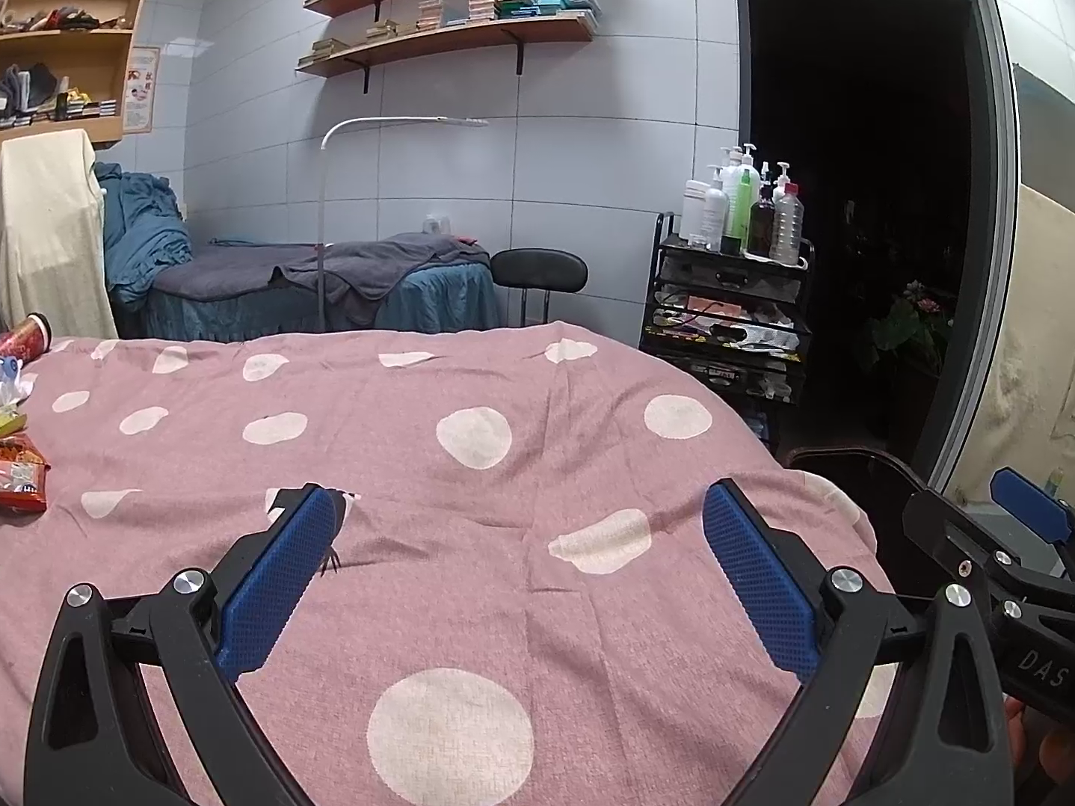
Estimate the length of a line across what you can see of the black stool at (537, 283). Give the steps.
Real span ≈ 25.3 cm
Endpoints: (509, 288), (587, 276)
Apparent span = sqrt((587 - 509)^2 + (288 - 276)^2) = 79 px
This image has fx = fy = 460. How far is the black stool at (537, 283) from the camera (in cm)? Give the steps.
Depth = focal length * real span / apparent span = 460 * 25.3 / 79 = 147.3 cm
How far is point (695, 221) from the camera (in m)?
1.034
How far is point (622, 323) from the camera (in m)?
1.495
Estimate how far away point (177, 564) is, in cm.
20.1
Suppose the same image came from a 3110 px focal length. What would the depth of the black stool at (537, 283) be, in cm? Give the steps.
Depth = focal length * real span / apparent span = 3110 * 25.3 / 79 = 996.0 cm
